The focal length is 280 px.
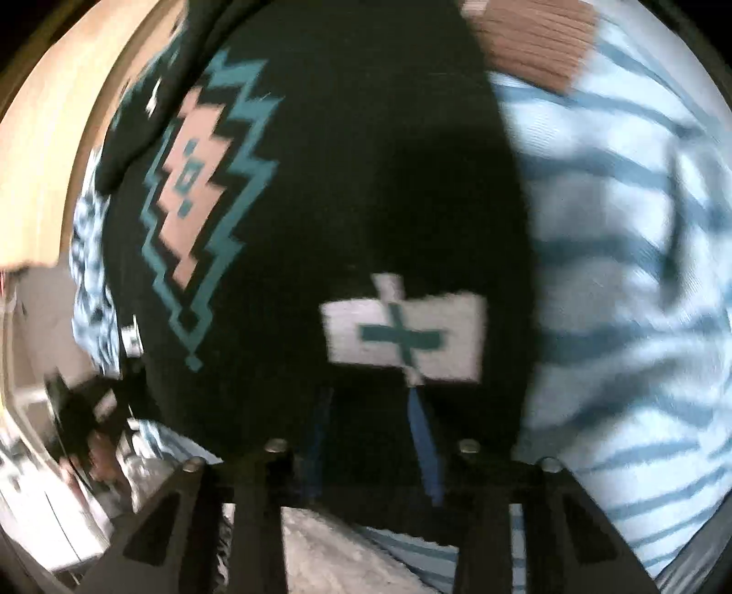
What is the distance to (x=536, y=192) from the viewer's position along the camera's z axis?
0.289ft

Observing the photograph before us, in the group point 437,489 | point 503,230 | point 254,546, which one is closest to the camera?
point 254,546

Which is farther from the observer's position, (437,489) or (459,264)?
(459,264)

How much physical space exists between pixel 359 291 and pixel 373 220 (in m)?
0.032

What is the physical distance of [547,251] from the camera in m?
0.091

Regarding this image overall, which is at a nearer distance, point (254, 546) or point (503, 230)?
point (254, 546)

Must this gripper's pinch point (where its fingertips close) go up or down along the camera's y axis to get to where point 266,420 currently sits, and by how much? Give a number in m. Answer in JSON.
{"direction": "down", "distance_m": 0.031}

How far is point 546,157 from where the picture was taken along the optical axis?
0.083m

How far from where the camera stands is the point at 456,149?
9.8cm

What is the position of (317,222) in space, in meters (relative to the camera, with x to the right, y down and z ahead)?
(-0.022, -0.044, 0.129)

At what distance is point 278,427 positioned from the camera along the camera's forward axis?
16.0 cm

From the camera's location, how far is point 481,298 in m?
0.106

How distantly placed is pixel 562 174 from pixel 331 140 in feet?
0.346

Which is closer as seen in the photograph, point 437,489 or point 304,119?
point 437,489

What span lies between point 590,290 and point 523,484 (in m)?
0.076

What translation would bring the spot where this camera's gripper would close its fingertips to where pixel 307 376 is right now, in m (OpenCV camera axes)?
(-0.030, -0.004, 0.016)

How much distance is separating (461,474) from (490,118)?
0.132 meters

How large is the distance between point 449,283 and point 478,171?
0.048 metres

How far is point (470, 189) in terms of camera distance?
99 millimetres

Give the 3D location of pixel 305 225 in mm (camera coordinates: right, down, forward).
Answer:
(-28, -43, 132)

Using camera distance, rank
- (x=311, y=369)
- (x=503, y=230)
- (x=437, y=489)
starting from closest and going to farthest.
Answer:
1. (x=437, y=489)
2. (x=503, y=230)
3. (x=311, y=369)

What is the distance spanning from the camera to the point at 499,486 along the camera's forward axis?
60 mm

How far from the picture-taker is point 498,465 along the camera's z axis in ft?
0.233

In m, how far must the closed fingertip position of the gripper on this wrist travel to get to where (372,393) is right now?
0.004

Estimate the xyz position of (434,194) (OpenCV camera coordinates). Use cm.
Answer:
(2.9, -4.9, 10.6)

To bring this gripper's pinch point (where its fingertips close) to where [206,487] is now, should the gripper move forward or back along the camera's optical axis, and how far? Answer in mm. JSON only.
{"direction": "back", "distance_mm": 68}

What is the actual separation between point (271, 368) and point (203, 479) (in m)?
0.094
